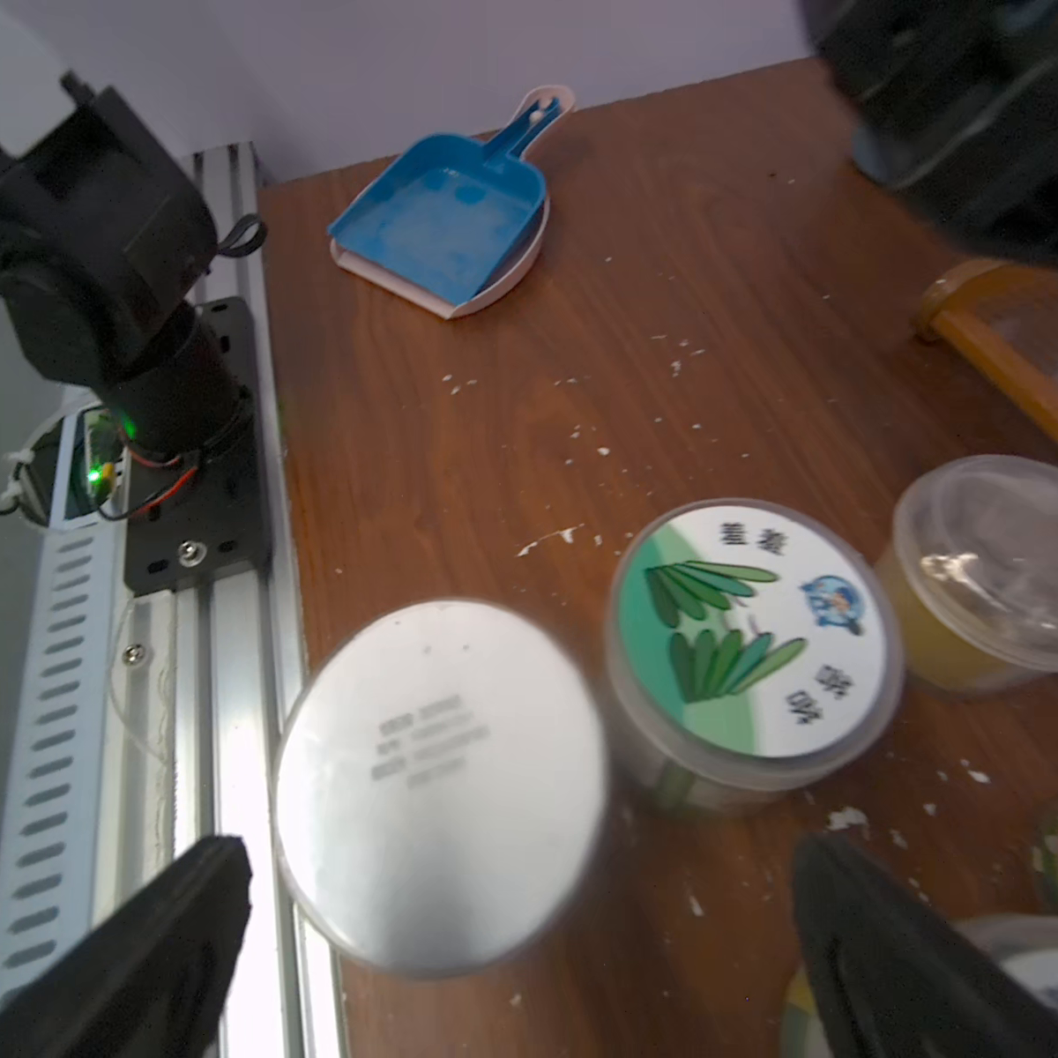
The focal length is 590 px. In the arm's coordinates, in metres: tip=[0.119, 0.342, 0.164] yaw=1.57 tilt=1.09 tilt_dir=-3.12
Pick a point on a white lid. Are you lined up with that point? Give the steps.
White lid: pixel (440, 778)
Where the gripper would land if it went straight down: (508, 902)
Gap right in the image ≈ -0.016 m
Gap up in the image ≈ 0.024 m
Image right, in the arm's axes = (cos(yaw), sin(yaw)) = (cos(1.57), sin(1.57)) = (0.001, 1.000)
Image up, in the arm's axes = (-sin(yaw), cos(yaw)) = (-1.000, 0.001)
Move = gap right · image right + gap up · image up = -0.016 · (0.001, 1.000) + 0.024 · (-1.000, 0.001) = (-0.024, -0.016) m
Target = tip + move = (0.119, 0.342) + (-0.024, -0.016) = (0.095, 0.326) m
Length of the move = √((-0.024)² + (-0.016)²) = 0.029 m
Lined up (within 0.02 m)? 0.029 ≥ 0.02, so no
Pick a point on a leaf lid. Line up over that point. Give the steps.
Leaf lid: pixel (750, 631)
Where the gripper would land if it went straight down: (508, 902)
Gap right in the image ≈ 0.073 m
Gap up in the image ≈ 0.068 m
Image right, in the arm's axes = (cos(yaw), sin(yaw)) = (cos(1.57), sin(1.57)) = (0.001, 1.000)
Image up, in the arm's axes = (-sin(yaw), cos(yaw)) = (-1.000, 0.001)
Move = gap right · image right + gap up · image up = 0.073 · (0.001, 1.000) + 0.068 · (-1.000, 0.001) = (-0.068, 0.073) m
Target = tip + move = (0.119, 0.342) + (-0.068, 0.073) = (0.051, 0.415) m
Length of the move = √((-0.068)² + 0.073²) = 0.100 m
Lined up before moving (within 0.02 m)? 0.100 ≥ 0.02, so no
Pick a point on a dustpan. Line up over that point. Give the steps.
Dustpan: pixel (440, 219)
Where the gripper would land if it went straight down: (508, 902)
Gap right in the image ≈ -0.050 m
Gap up in the image ≈ 0.412 m
Image right, in the arm's axes = (cos(yaw), sin(yaw)) = (cos(1.57), sin(1.57)) = (0.001, 1.000)
Image up, in the arm's axes = (-sin(yaw), cos(yaw)) = (-1.000, 0.001)
Move = gap right · image right + gap up · image up = -0.050 · (0.001, 1.000) + 0.412 · (-1.000, 0.001) = (-0.412, -0.050) m
Target = tip + move = (0.119, 0.342) + (-0.412, -0.050) = (-0.293, 0.292) m
Length of the move = √((-0.412)² + (-0.050)²) = 0.415 m
Lined up before moving (within 0.02 m)? 0.415 ≥ 0.02, so no
